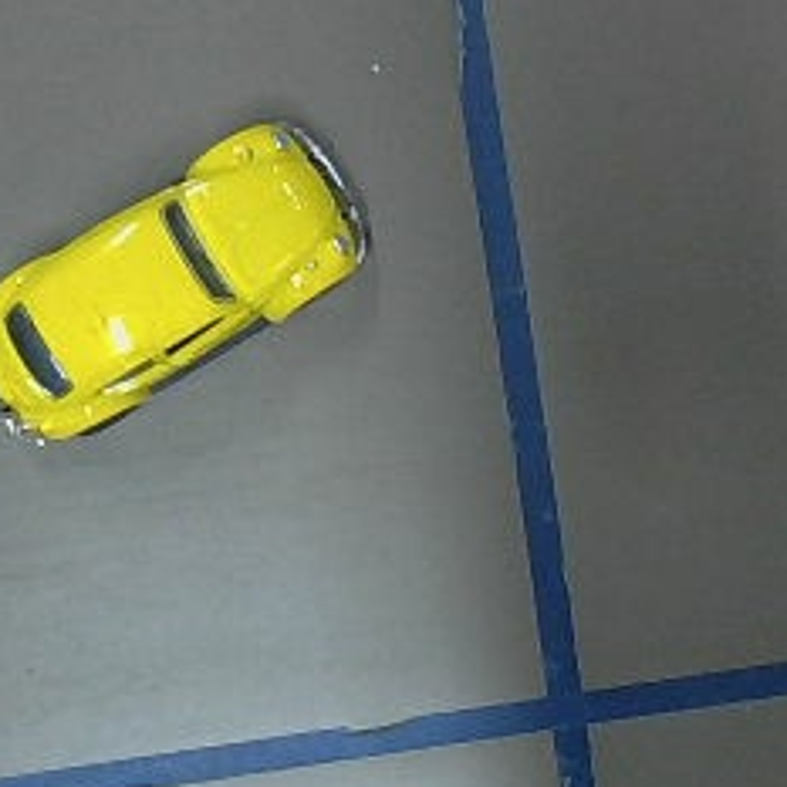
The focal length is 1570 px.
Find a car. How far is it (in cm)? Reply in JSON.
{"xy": [261, 231], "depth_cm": 41.0}
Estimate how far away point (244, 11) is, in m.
0.428
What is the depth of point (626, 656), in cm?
45.4
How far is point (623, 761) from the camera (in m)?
0.459
